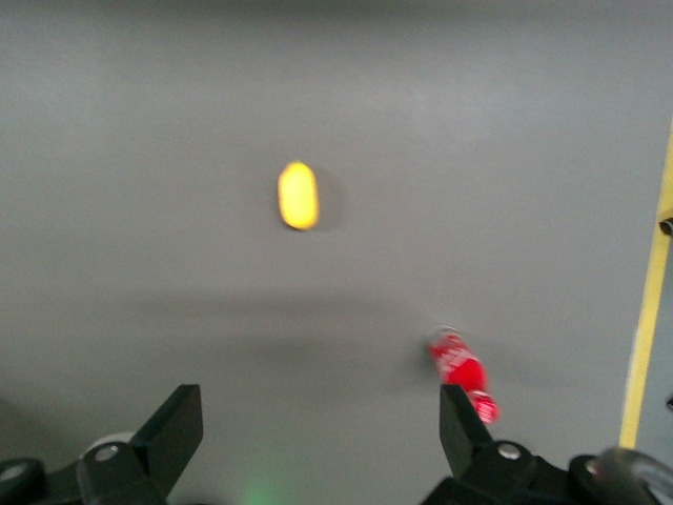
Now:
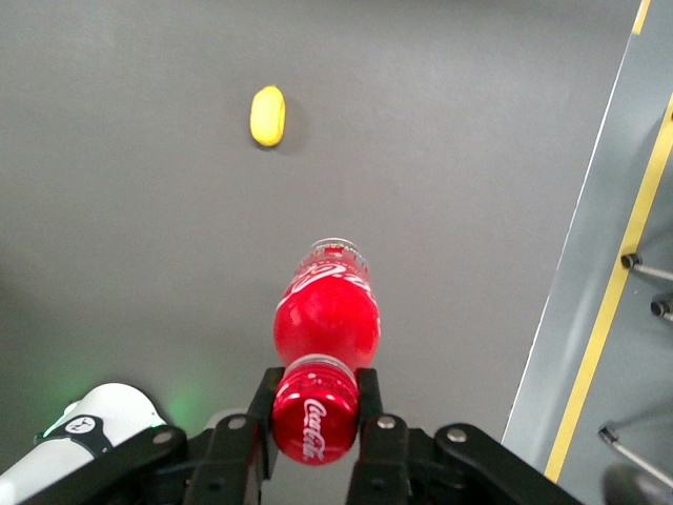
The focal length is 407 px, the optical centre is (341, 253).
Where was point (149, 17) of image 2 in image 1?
[139, 109]
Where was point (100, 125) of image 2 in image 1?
[109, 240]
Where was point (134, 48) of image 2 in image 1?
[129, 148]
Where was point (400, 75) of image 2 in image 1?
[435, 117]
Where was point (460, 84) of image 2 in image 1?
[505, 114]
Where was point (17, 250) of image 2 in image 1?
[47, 391]
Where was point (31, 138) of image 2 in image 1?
[35, 269]
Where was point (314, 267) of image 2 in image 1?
moved
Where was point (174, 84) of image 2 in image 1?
[182, 178]
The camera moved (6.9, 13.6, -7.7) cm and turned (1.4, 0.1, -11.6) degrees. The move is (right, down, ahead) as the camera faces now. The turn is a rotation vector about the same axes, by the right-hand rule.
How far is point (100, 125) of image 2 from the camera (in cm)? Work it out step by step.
Same point in image 1: (109, 240)
Lens distortion: small
With the camera's turn undone = (109, 240) rotated by (-1.4, -0.1, 11.6) degrees = (115, 203)
Disparity in y = 203 - 125 = 78 px
Pixels from centre = 203 - 253 = -50 px
Depth = (focal length · move down - pixels from centre · move ahead) / disparity = (407 · 13.6 - (-50) · (-7.7)) / 78 = (5535.2 - 385) / 78 = 5150.2 / 78 = 66.0 cm
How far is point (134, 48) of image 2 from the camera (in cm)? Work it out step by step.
Same point in image 1: (129, 148)
Lens distortion: small
With the camera's turn undone = (129, 148) rotated by (-1.4, -0.1, 11.6) degrees = (154, 118)
Disparity in y = 118 - 48 = 70 px
Pixels from centre = 118 - 253 = -135 px
Depth = (focal length · move down - pixels from centre · move ahead) / disparity = (407 · 13.6 - (-135) · (-7.7)) / 70 = (5535.2 - 1039.5) / 70 = 4495.7 / 70 = 64.2 cm
